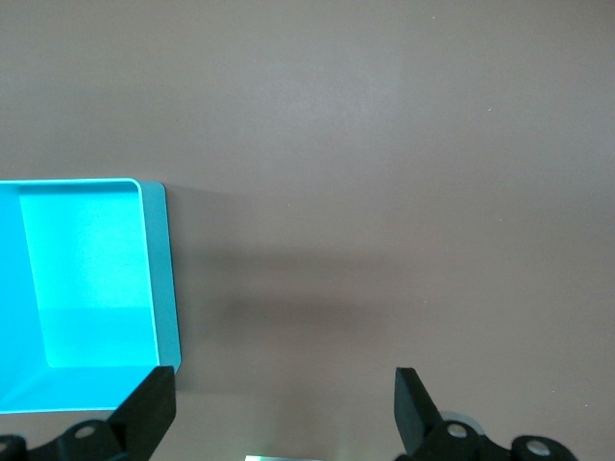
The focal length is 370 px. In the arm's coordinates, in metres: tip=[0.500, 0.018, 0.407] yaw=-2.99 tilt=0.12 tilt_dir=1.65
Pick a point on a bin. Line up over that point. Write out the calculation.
Bin: at (162, 279)
Spot straight below the gripper: (306, 218)
Error right in the picture ≈ -0.207 m
Error up in the picture ≈ -0.076 m
Picture right, in the arm's axes = (cos(yaw), sin(yaw)) = (cos(-2.99), sin(-2.99)) = (-0.989, -0.151)
Picture up, in the arm's axes = (-sin(yaw), cos(yaw)) = (0.151, -0.989)
Move = error right * picture right + error up * picture up = -0.207 * (-0.989, -0.151) + (-0.076) * (0.151, -0.989) = (0.193, 0.106) m
Goal = tip + move = (0.500, 0.018) + (0.193, 0.106) = (0.693, 0.124) m
Length of the move = sqrt(0.193^2 + 0.106^2) = 0.220 m
Lined up before the move (within 0.02 m)? 0.220 >= 0.02, so no
